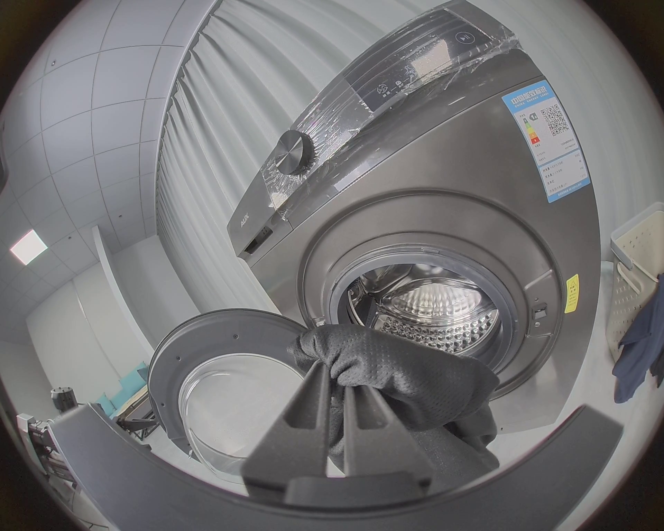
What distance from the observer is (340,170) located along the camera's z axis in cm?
19.8

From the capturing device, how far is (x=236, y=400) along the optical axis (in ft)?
0.916

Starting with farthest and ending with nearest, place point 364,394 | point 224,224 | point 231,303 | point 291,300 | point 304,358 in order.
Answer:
point 231,303
point 224,224
point 291,300
point 304,358
point 364,394

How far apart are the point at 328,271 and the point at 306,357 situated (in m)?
0.210

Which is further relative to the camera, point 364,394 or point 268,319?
point 268,319

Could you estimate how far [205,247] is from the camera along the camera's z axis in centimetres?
169.2

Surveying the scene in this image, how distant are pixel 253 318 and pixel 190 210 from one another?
1.944 meters

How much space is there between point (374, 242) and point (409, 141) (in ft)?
0.426

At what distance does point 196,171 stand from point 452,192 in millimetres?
1835

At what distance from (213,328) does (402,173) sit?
38.5cm

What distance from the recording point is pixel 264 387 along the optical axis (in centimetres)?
30.0

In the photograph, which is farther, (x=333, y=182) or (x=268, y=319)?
(x=268, y=319)

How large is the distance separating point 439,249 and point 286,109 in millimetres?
938

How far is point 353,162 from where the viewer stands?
0.186m

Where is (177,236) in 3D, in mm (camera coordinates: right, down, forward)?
(-2304, -436, 2144)

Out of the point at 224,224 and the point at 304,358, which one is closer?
the point at 304,358

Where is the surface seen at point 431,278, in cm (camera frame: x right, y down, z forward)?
(30.1, 3.9, 50.7)

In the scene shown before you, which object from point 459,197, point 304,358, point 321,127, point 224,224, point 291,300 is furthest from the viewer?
point 224,224

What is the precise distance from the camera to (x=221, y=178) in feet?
3.525

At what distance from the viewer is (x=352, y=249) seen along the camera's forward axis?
0.261 m

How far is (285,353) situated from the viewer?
334mm

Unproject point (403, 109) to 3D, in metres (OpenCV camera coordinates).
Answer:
(0.069, -0.152, 0.133)

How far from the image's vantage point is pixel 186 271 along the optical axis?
8.427 ft
